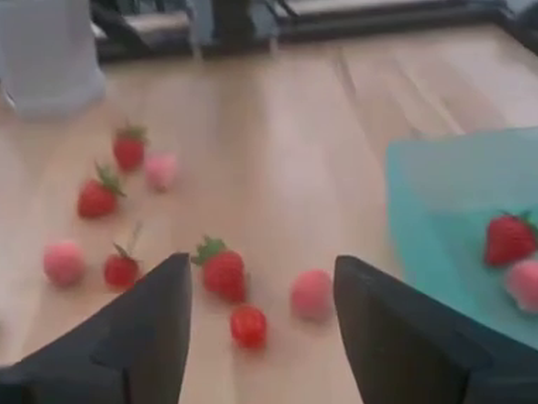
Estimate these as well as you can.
### If this image had been mistakenly mirrored left-to-right, on which side of the smooth pale pink fruit @ (533, 281) would the red strawberry @ (219, 260) appear, left or right?
Right.

### Dragging a cursor across the photo from the right edge to the left edge, which would it pass first, the red strawberry @ (219, 260) or the smooth pale pink fruit @ (533, 281)?
The smooth pale pink fruit.

